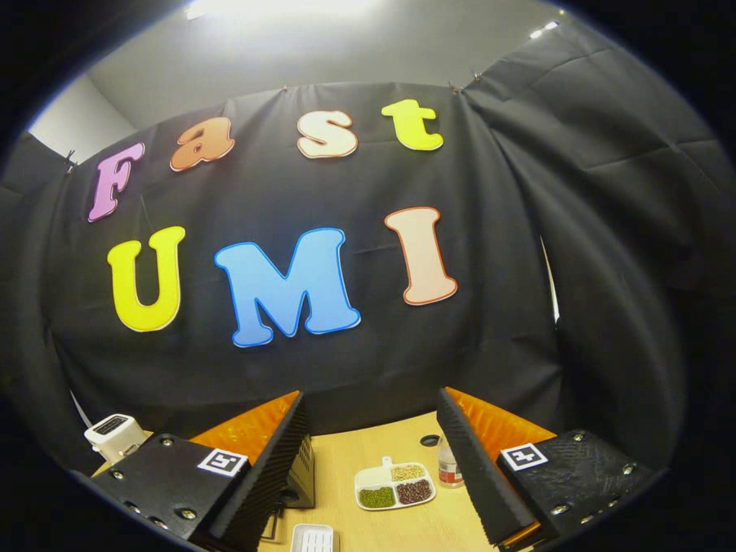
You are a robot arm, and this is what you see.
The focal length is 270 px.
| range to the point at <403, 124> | 76.2 centimeters |
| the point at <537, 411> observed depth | 61.2 centimeters |
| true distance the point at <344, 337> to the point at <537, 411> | 70.4 centimeters |
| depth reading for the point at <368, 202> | 68.8 centimeters |
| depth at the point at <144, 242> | 54.2 centimeters |
